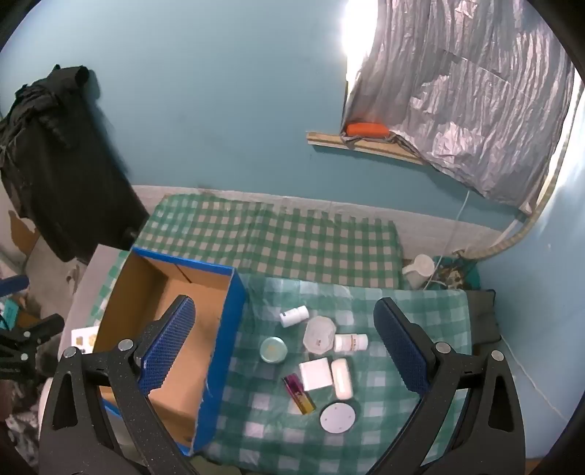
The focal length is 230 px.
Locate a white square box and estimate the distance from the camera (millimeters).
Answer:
(315, 373), 314 millimeters

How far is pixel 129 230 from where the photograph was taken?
1.123 metres

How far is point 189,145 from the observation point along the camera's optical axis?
0.811 meters

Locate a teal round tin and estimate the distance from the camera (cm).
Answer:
[273,349], 31.0 cm

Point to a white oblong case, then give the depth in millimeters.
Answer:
(342, 378), 300 millimeters

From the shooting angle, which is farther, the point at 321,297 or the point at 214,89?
the point at 214,89

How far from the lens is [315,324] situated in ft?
1.215

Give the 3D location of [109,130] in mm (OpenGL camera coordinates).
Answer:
(-840, 513, -760)

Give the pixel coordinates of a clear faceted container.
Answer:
[319,334]

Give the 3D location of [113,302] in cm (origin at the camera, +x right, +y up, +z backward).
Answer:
(-30.9, -12.1, -31.3)

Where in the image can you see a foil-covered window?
(468, 110)

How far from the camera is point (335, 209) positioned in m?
0.947

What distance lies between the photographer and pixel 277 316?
0.399 m

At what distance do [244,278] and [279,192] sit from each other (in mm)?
575

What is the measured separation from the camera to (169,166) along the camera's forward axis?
0.923 metres

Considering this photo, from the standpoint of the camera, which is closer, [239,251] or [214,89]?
[214,89]

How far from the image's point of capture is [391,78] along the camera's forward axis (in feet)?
1.653

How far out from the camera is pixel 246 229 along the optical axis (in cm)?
91.9

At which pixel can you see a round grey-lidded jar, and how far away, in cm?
(337,417), 26.3 cm

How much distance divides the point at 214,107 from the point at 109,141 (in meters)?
0.668

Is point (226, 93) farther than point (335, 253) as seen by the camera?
No

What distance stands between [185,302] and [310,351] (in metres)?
0.309

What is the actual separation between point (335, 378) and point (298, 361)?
0.073 m
